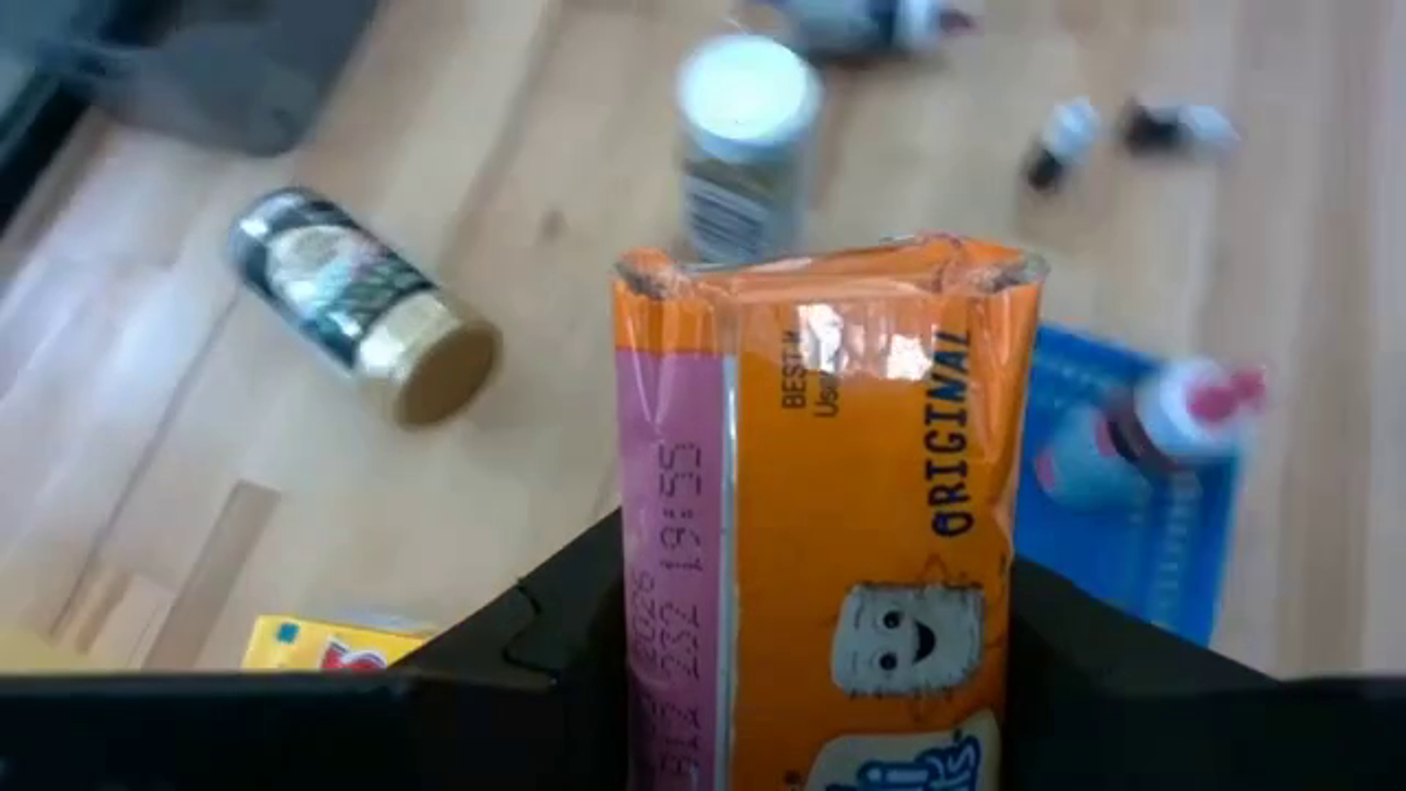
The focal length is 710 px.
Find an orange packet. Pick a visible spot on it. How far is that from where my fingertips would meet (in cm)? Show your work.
Where the fingertips would meet: at (775, 527), depth: about 11.0 cm
Orange packet: at (822, 372), depth: about 6.0 cm
Forward = object depth - fingertip depth = 6.0 - 11.0 = -5.0 cm
Right of the fingertips: about -0.1 cm
Down from the fingertips: about -2.2 cm
Total distance = sqrt(forward^2 + right^2 + down^2) = sqrt((-5.0)^2 + (-0.1)^2 + (-2.2)^2) = 5.5 cm
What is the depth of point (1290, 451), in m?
0.305
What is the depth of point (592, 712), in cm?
6.7
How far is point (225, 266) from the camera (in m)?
0.356
